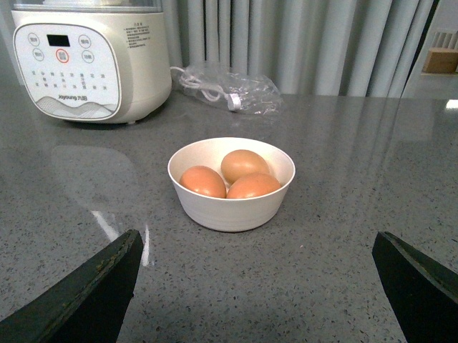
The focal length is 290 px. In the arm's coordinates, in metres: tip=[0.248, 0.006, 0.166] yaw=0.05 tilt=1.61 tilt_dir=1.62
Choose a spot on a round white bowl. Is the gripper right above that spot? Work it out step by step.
Round white bowl: at (231, 204)
Where the gripper would land: below the image
Gap right in the image ~ -0.008 m
Gap up in the image ~ 0.108 m
Image right, in the arm's axes = (cos(yaw), sin(yaw)) = (cos(0.05), sin(0.05)) = (0.999, 0.050)
Image up, in the arm's axes = (-sin(yaw), cos(yaw)) = (-0.050, 0.999)
Move = gap right * image right + gap up * image up = -0.008 * (0.999, 0.050) + 0.108 * (-0.050, 0.999) = (-0.013, 0.107) m
New position = tip + move = (0.248, 0.006) + (-0.013, 0.107) = (0.235, 0.113) m
Length of the move = sqrt((-0.013)**2 + 0.107**2) = 0.108 m
Lined up (within 0.02 m)? 0.108 >= 0.02, so no
